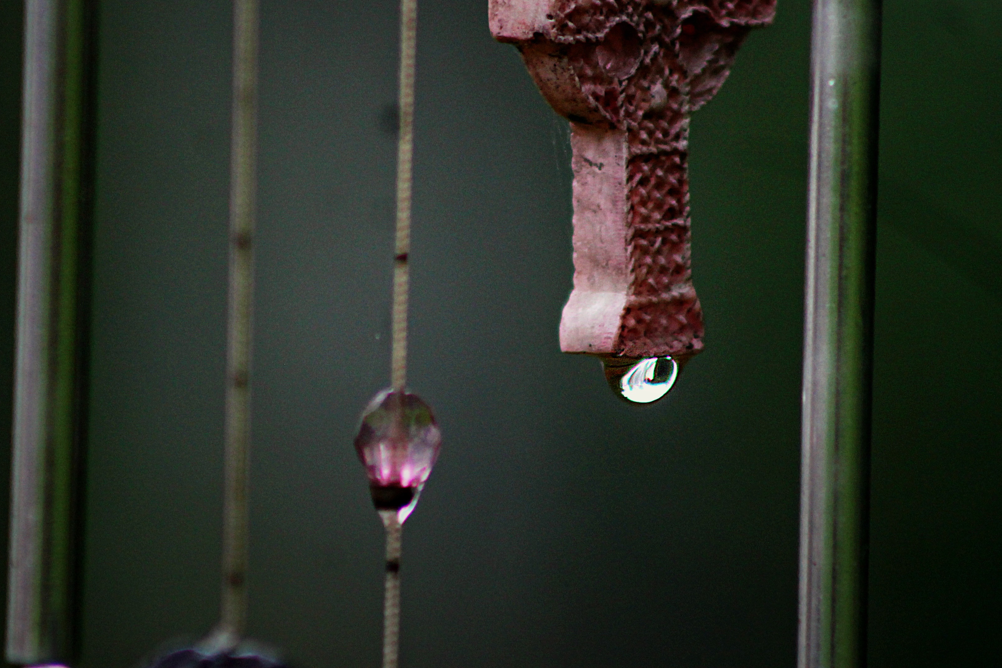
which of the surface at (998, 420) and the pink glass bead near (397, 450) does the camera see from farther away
surface at (998, 420)
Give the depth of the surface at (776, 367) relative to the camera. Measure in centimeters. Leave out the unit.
27.6
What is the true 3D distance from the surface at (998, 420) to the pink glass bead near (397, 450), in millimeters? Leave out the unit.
77
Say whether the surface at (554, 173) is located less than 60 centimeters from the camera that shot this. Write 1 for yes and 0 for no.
1
